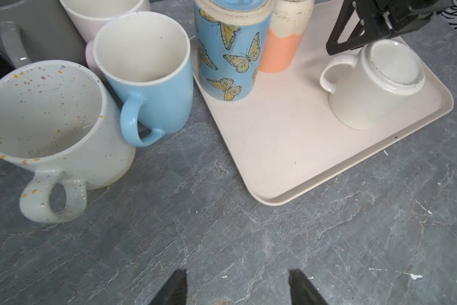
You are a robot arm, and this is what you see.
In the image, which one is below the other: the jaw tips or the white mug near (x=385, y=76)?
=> the jaw tips
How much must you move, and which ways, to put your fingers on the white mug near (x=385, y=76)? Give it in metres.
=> 0.170 right, 0.062 up, 0.186 forward
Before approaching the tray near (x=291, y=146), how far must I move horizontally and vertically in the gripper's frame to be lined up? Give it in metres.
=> 0.075 right, 0.023 down
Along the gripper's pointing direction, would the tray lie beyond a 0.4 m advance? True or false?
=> false
